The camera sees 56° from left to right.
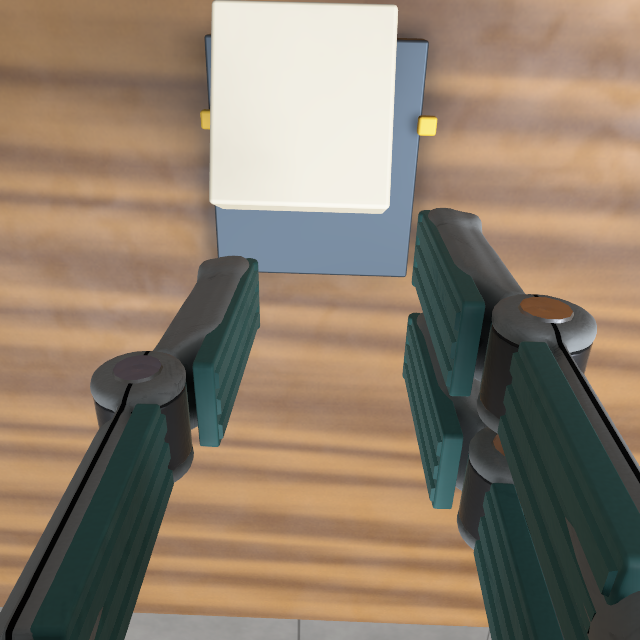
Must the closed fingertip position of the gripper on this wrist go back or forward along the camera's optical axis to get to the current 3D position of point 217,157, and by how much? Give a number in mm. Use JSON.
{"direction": "forward", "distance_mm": 113}

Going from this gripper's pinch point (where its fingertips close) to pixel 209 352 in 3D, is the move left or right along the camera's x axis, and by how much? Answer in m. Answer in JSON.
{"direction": "left", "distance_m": 0.022}

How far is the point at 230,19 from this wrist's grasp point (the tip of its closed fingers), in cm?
16.6

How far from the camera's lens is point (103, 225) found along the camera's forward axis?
0.46 m

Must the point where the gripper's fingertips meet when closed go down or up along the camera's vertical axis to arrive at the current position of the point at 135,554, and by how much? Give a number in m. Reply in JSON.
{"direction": "down", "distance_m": 0.028}

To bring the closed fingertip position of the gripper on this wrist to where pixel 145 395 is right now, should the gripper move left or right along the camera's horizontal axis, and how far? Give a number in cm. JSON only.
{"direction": "left", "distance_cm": 2.9}

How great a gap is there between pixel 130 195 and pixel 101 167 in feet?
0.09

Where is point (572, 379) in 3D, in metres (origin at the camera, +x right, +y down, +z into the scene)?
(0.031, 0.007, 0.075)

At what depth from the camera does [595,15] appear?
0.38 m

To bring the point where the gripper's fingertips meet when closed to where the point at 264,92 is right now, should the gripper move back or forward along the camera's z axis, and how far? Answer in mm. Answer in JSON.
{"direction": "forward", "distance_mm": 110}

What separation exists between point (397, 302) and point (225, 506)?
272 mm

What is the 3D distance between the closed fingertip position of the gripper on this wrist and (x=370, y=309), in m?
0.35

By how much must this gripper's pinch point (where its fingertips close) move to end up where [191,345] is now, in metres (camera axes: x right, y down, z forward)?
(-0.026, 0.002, -0.024)

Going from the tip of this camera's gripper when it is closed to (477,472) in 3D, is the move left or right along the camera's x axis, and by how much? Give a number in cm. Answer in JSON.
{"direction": "right", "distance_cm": 2.4}

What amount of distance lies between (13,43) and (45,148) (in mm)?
69

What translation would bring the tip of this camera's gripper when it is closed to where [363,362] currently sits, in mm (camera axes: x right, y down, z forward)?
(34, 34, 376)

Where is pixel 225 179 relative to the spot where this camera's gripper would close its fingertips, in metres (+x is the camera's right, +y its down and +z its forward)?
(-0.041, -0.059, 0.114)

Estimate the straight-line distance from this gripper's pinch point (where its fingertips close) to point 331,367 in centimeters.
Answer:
38.1

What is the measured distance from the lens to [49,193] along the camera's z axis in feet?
1.46

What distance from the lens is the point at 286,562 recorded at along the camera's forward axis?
2.043 ft
